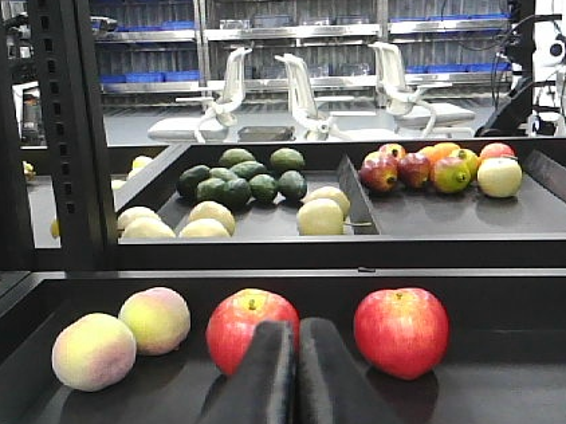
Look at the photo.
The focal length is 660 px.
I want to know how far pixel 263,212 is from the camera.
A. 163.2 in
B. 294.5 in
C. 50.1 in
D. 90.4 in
C

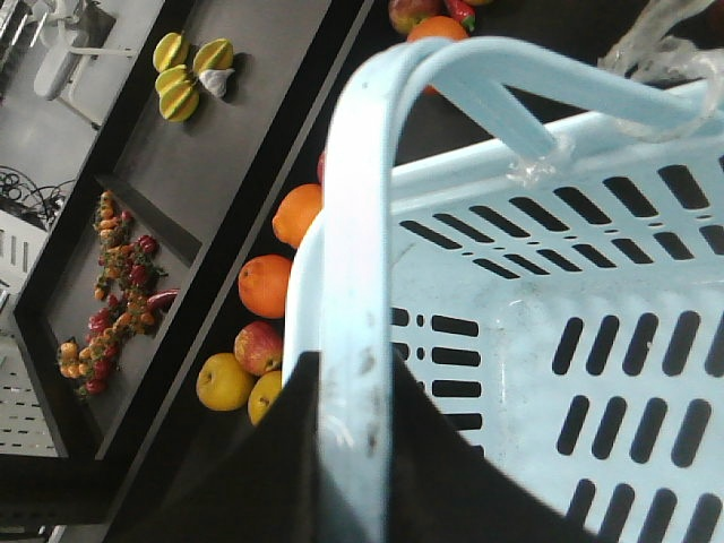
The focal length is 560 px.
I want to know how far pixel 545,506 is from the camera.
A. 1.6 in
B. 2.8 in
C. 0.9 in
B

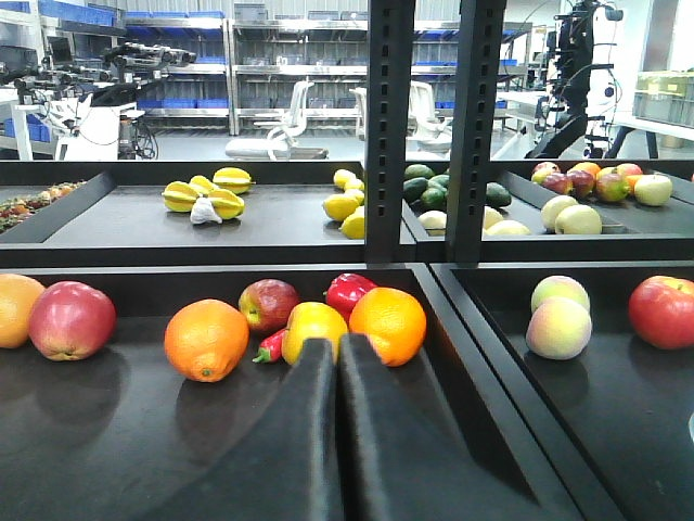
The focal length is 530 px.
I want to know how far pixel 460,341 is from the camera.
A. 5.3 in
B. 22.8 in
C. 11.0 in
B

